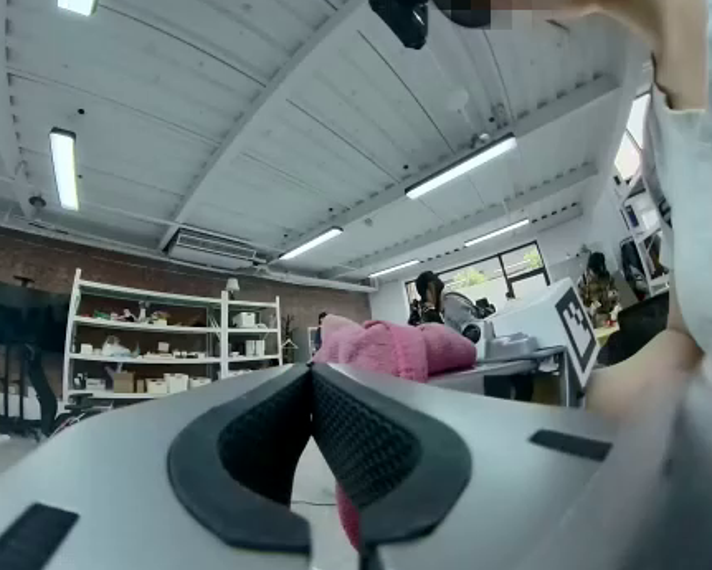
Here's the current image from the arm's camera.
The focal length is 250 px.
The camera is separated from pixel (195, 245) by 318.9 cm.
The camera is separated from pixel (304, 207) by 322.8 cm.
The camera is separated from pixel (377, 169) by 270.7 cm.
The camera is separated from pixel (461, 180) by 325.3 cm.
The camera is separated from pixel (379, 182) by 298.0 cm.
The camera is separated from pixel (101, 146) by 138.0 cm.
